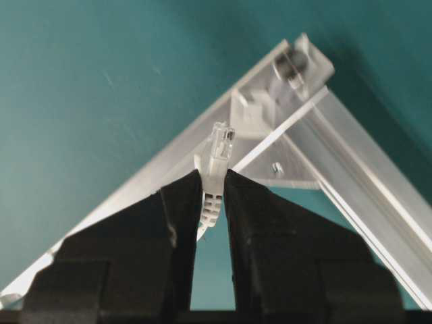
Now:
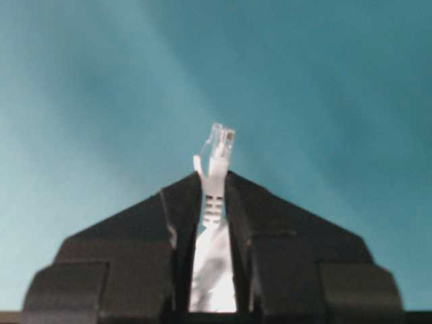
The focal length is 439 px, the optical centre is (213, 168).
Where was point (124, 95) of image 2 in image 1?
out of view
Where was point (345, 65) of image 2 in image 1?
out of view
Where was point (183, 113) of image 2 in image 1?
out of view
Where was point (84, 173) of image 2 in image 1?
[140, 11]
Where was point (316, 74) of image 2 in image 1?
out of view
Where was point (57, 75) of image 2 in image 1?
out of view
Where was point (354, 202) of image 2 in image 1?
[417, 51]
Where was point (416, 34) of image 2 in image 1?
out of view
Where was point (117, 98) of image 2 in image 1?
out of view
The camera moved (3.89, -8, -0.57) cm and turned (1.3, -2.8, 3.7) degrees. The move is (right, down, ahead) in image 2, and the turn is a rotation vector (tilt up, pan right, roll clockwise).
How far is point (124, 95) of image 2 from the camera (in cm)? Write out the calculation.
Same point in image 1: out of view, so can't triangulate
Depth by eye ≈ 24.2 cm
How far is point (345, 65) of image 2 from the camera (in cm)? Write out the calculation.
Same point in image 1: out of view, so can't triangulate
Depth by eye ≈ 22.8 cm
